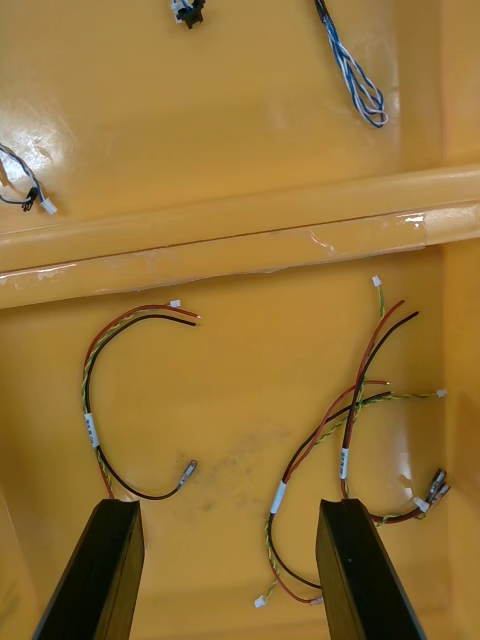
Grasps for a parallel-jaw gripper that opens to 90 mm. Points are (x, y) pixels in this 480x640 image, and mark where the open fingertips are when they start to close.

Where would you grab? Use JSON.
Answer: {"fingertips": [[17, 224], [63, 184]]}

